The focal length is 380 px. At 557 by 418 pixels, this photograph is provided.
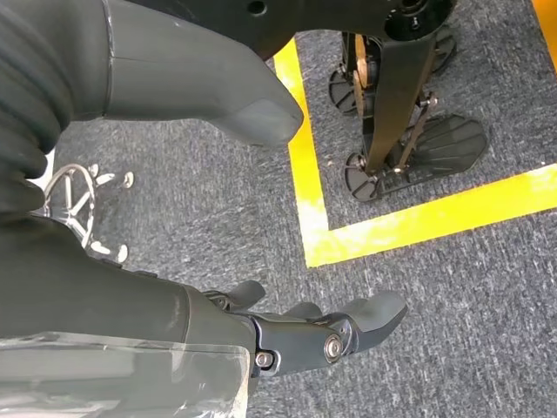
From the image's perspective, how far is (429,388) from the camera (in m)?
0.632

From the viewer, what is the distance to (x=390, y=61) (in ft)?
1.232

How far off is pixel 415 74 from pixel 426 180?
33.7 cm

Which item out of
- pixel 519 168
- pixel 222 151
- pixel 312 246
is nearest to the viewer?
pixel 519 168

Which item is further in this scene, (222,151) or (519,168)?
(222,151)

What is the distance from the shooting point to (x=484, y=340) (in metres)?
0.596

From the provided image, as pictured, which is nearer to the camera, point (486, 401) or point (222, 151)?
point (486, 401)

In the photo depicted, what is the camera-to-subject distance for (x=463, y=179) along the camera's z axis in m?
0.659

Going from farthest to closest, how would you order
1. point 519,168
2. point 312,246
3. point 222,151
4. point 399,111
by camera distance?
1. point 222,151
2. point 312,246
3. point 519,168
4. point 399,111

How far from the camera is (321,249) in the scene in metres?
0.820

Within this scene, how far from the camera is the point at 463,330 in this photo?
2.027 feet

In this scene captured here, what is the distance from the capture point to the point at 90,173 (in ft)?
4.717

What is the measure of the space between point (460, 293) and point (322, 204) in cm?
34.0

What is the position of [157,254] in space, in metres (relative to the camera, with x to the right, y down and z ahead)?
(-0.362, 0.139, 1.155)

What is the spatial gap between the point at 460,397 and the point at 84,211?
4.340 ft

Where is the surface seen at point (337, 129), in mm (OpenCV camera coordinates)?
(134, -180, 845)

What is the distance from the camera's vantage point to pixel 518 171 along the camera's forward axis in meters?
0.608

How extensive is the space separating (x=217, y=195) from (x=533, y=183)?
746 mm

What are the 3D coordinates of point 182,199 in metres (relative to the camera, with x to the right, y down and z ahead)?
(-0.283, -0.027, 1.135)

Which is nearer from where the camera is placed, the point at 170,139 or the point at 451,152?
the point at 451,152

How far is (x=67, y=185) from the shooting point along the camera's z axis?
4.820ft

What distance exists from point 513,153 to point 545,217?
0.120 metres

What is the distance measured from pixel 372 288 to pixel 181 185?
0.673m
